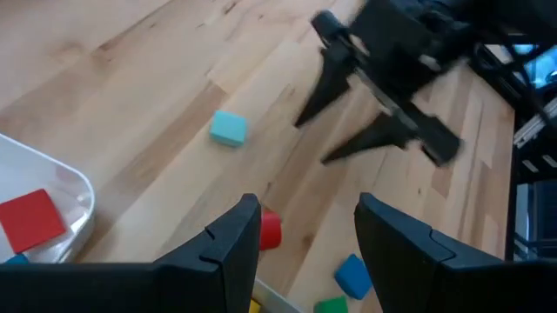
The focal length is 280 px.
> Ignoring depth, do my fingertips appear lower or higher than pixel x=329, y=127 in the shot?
lower
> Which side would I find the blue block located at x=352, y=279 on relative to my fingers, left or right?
right
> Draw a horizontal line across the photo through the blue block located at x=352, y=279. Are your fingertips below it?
no
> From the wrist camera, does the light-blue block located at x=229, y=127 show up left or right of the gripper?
left
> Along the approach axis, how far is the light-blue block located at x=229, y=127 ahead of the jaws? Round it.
~8 inches
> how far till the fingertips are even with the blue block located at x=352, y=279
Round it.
~6 inches
